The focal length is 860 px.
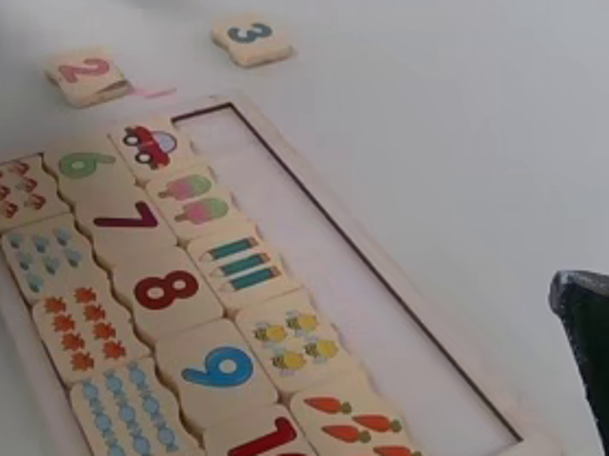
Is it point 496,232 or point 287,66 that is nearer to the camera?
point 496,232

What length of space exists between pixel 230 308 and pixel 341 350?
0.124 feet

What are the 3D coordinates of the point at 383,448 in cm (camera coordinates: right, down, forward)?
(2.1, 6.2, 24.3)

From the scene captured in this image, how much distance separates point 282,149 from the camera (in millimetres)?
340

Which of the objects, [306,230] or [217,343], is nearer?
[217,343]

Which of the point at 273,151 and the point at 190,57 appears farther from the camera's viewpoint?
the point at 190,57

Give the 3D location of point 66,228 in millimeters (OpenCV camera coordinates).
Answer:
(-84, 0, 294)

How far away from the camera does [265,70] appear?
382mm

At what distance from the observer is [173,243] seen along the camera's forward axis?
293mm

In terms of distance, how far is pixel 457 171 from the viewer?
34.0 cm

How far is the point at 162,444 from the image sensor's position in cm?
23.4

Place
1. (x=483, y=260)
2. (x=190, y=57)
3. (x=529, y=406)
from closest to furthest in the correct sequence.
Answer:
(x=529, y=406)
(x=483, y=260)
(x=190, y=57)

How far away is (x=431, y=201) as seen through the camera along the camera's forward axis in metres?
0.325

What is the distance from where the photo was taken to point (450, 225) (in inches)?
12.49

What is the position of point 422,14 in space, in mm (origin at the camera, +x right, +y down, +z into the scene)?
(56, -104, 428)

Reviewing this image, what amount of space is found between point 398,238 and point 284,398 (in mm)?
82

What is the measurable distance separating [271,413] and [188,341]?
1.41 inches

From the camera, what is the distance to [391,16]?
16.70 inches

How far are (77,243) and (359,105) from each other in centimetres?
14.0

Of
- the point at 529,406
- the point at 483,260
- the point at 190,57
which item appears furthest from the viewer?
the point at 190,57

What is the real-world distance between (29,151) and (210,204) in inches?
3.15

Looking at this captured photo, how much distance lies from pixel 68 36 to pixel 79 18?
0.054 feet

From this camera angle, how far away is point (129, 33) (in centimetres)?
39.8
